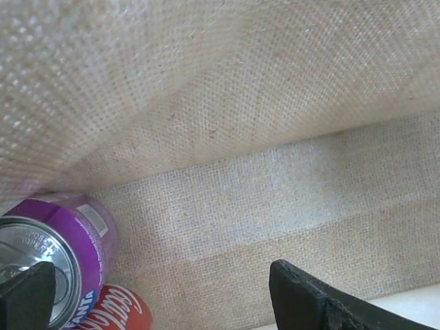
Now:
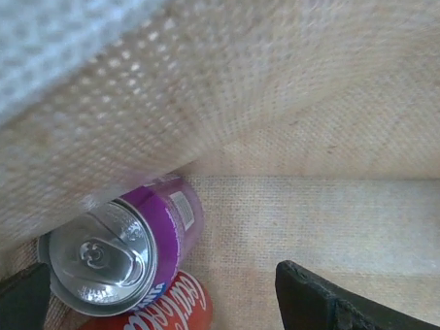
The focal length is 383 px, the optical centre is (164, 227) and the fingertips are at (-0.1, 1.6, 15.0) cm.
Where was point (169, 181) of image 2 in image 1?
[73, 197]
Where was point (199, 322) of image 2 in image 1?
[139, 326]
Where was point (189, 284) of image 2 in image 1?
[120, 294]
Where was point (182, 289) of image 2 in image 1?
[113, 300]
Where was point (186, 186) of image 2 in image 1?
[92, 201]
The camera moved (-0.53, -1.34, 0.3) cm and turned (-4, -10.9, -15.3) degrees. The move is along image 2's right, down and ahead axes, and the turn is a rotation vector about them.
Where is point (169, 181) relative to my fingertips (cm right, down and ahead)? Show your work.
In image 1: (73, 197)
Lens distortion: small
With the camera's turn undone = (73, 197) rotated by (4, 10.9, 15.3) degrees = (161, 158)
Disparity in y = 158 − 181 = -23 px
Pixels from centre = 158 − 227 = -69 px
Depth = (focal length × move down − pixels from centre × move ahead) / disparity = (383 × (-1.34) − (-69) × 0.3) / (-23) = (-513.22 − (-20.7)) / (-23) = -492.52 / (-23) = 21.4 cm
Right of the camera = (x − centre x) × depth / focal length = (169 − 164) × 21.4 / 383 = 0.3 cm
Down from the camera = (y − centre y) × depth / focal length = (181 − 227) × 21.4 / 383 = -2.6 cm
Offset = (right, down, depth) − fingertips = (0.3, -2.6, 21.4) − (-0.1, 1.6, 15.0) = (0.4, -4.2, 6.4) cm
Between the fingers? no
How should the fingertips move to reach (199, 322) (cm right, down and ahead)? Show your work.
In image 1: (139, 326)
Lens distortion: small
With the camera's turn undone = (139, 326) rotated by (4, 10.9, 15.3) degrees = (190, 298)
Disparity in y = 298 − 322 = -24 px
Pixels from centre = 298 − 227 = 71 px
Depth = (focal length × move down − pixels from centre × move ahead) / disparity = (383 × (-1.34) − 71 × 0.3) / (-24) = (-513.22 − 21.3) / (-24) = -534.52 / (-24) = 22.3 cm
Right of the camera = (x − centre x) × depth / focal length = (199 − 164) × 22.3 / 383 = 2.0 cm
Down from the camera = (y − centre y) × depth / focal length = (322 − 227) × 22.3 / 383 = 5.5 cm
Offset = (right, down, depth) − fingertips = (2.0, 5.5, 22.3) − (-0.1, 1.6, 15.0) = (2.1, 3.9, 7.3) cm
Between the fingers? no
